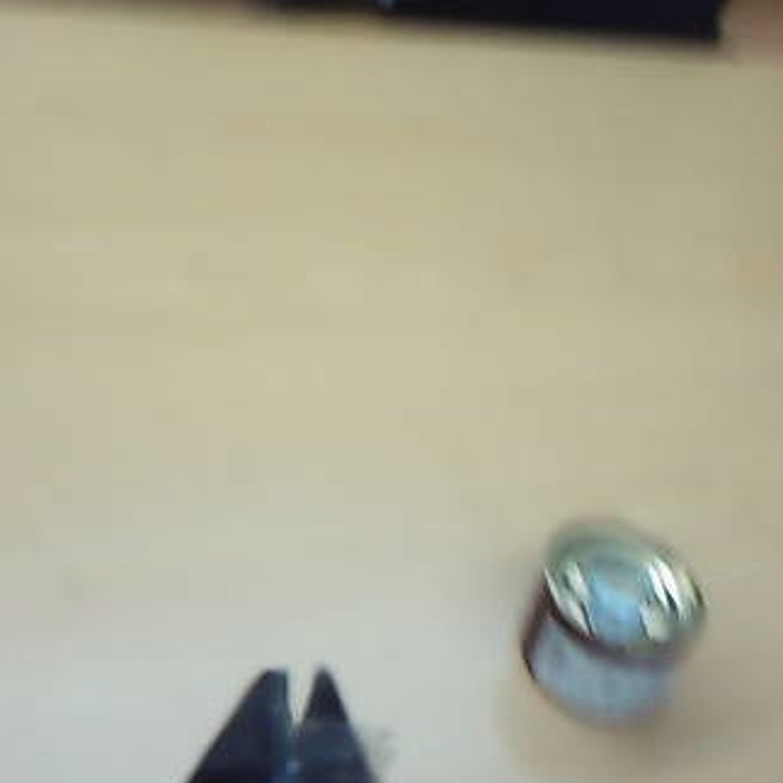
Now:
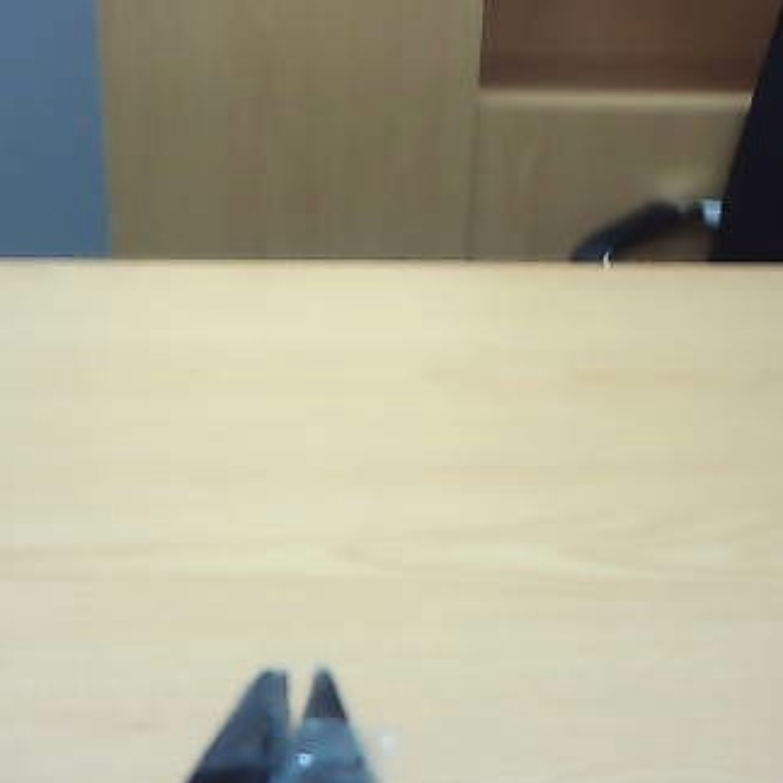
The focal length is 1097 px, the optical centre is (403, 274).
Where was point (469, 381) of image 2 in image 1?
[113, 126]
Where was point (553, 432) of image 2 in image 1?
[201, 179]
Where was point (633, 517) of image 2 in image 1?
[275, 260]
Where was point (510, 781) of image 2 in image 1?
[130, 504]
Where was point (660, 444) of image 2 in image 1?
[308, 193]
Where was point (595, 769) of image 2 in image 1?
[217, 487]
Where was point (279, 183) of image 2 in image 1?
out of view
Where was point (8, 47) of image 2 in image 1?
out of view
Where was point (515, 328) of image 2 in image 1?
[167, 76]
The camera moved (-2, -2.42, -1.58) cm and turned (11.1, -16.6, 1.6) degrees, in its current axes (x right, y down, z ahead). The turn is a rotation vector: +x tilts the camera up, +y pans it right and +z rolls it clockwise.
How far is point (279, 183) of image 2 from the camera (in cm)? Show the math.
Same point in image 1: out of view, so can't triangulate
Depth ≈ 161.3 cm
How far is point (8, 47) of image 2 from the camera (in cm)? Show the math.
Same point in image 1: out of view, so can't triangulate
Depth ≈ 201.5 cm
